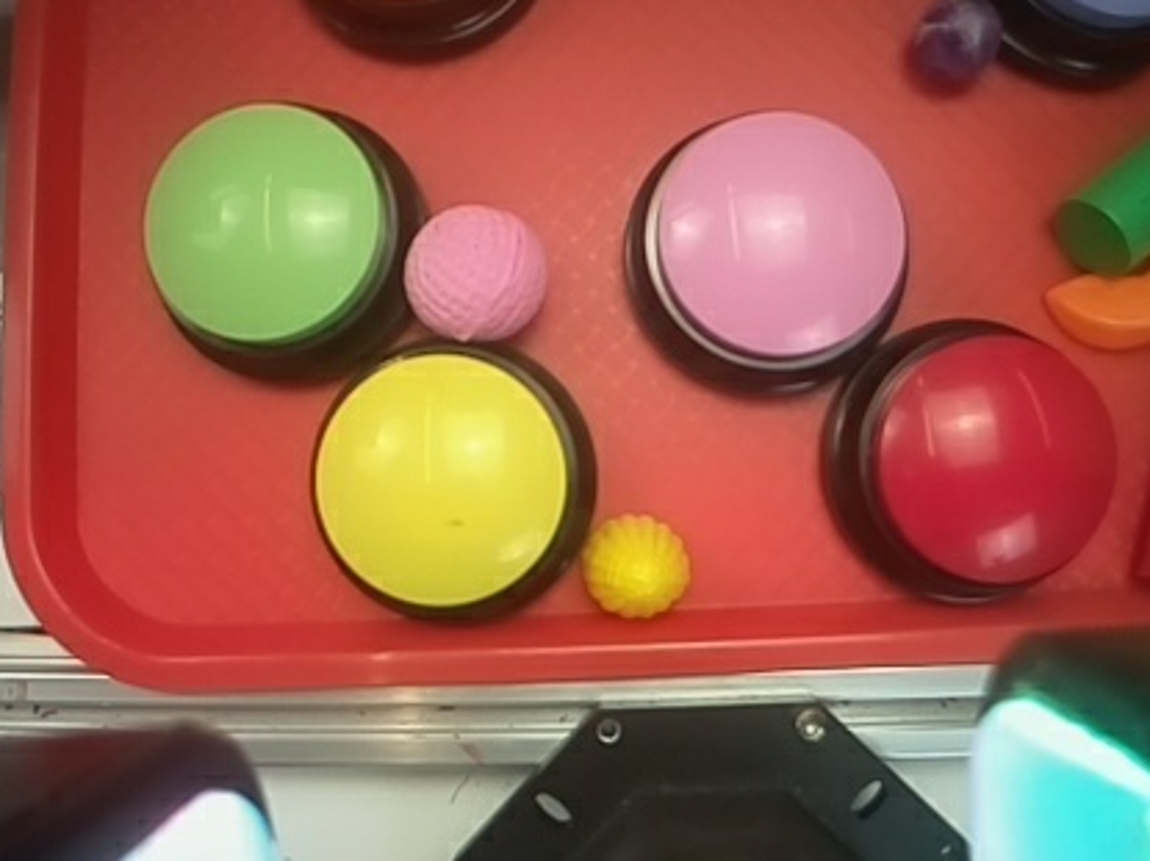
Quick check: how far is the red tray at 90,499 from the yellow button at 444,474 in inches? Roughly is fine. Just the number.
5
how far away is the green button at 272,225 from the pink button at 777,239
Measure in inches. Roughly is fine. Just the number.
6
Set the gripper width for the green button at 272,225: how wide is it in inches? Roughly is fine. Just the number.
3
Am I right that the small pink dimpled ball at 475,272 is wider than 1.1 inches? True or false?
true
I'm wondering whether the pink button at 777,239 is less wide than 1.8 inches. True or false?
false
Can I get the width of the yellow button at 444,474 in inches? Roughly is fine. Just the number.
3
